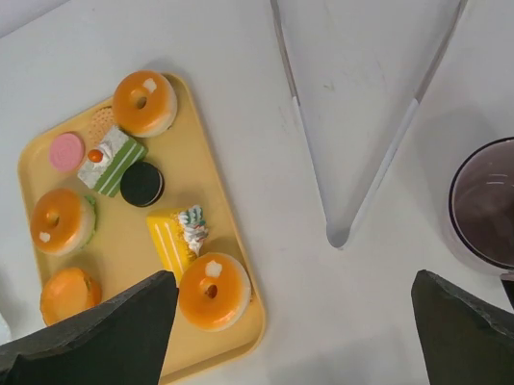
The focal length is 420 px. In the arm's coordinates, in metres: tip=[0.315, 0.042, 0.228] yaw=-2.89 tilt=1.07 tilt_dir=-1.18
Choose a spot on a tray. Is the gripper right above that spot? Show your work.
Tray: pixel (117, 257)
Spot straight below the gripper: (356, 291)
Error right in the picture ≈ -0.240 m
Error up in the picture ≈ 0.034 m
Picture right, in the arm's axes = (cos(yaw), sin(yaw)) = (cos(-2.89), sin(-2.89)) = (-0.969, -0.249)
Picture up, in the arm's axes = (-sin(yaw), cos(yaw)) = (0.249, -0.969)
Move = error right × picture right + error up × picture up = -0.240 × (-0.969, -0.249) + 0.034 × (0.249, -0.969) = (0.241, 0.027) m
Target = tip + move = (0.315, 0.042) + (0.241, 0.027) = (0.556, 0.069) m
Length of the move = √(0.241² + 0.027²) = 0.243 m
Lined up (within 0.02 m)? 0.243 ≥ 0.02, so no
